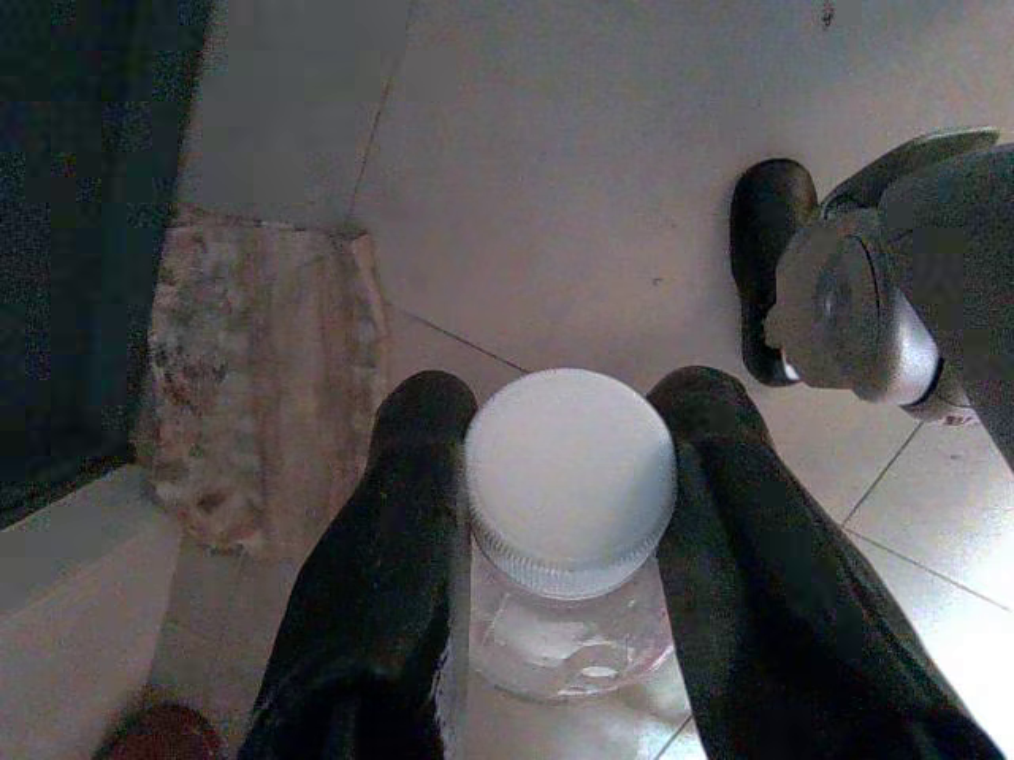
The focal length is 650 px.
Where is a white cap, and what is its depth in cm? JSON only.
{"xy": [567, 452], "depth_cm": 8.1}
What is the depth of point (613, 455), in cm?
8.1
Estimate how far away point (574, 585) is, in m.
0.079
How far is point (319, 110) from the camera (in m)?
0.630
